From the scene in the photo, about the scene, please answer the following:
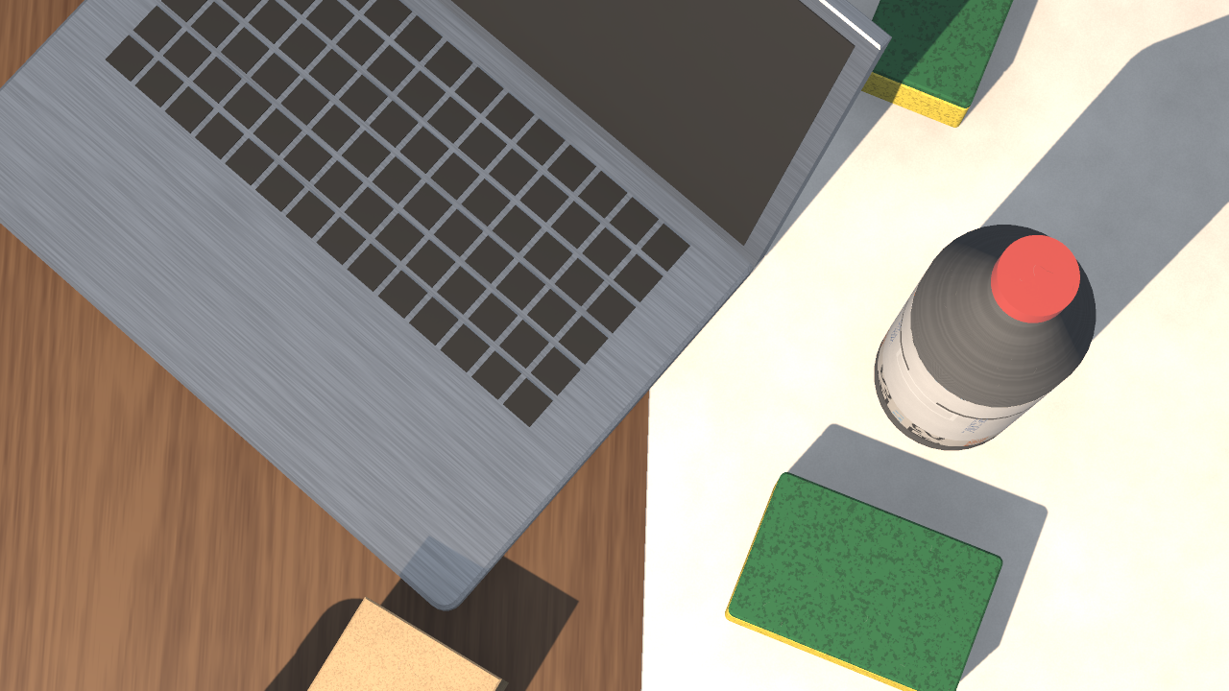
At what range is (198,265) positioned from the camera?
99.3cm

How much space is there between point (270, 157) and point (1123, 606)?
1.438 feet

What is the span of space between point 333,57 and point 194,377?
0.16 metres

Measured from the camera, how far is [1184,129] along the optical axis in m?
1.02

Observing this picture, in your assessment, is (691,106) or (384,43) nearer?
(691,106)

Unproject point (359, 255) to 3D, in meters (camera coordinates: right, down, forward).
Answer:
(-0.116, -0.041, 0.993)

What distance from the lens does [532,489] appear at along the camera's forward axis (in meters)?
0.97

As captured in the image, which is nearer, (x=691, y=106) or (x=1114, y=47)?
(x=691, y=106)

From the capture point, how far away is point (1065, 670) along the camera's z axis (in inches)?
38.25

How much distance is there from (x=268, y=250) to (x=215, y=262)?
2.5 cm

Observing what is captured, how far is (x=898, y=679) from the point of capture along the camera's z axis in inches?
36.68

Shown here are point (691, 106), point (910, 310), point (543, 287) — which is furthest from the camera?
point (543, 287)

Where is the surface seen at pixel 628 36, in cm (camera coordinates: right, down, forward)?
(0.6, -13.2, 92.7)

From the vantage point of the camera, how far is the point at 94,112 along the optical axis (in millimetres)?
1007

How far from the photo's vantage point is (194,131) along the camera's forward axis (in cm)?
100.5

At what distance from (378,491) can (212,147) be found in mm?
178

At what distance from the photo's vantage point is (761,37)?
86.1 cm
